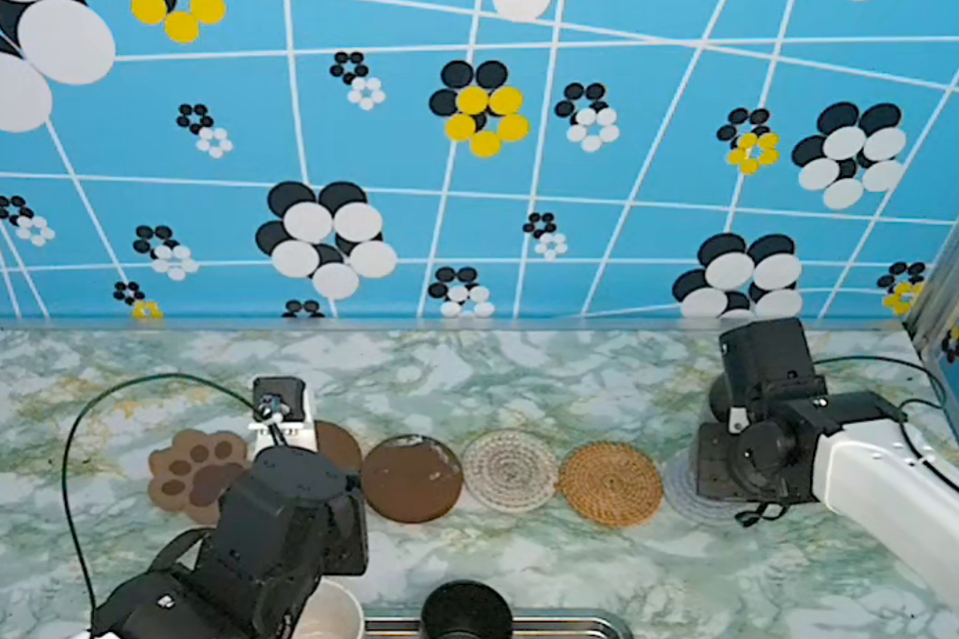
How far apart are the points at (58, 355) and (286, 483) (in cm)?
71.1
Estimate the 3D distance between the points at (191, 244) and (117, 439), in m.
0.244
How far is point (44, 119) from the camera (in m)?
1.058
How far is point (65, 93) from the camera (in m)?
1.040
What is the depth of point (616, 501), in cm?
106.6
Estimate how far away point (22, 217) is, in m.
1.152
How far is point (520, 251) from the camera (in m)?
1.202
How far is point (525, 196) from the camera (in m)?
1.146
